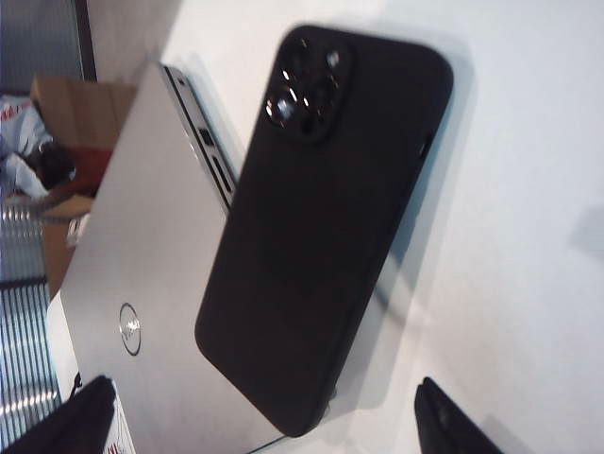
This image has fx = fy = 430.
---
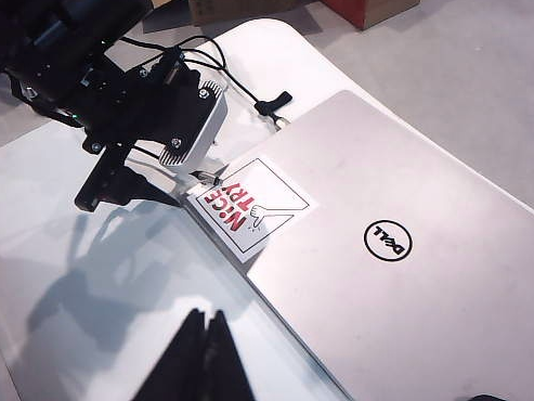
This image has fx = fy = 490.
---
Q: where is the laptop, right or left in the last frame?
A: right
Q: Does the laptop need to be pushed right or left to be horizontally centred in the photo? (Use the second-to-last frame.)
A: right
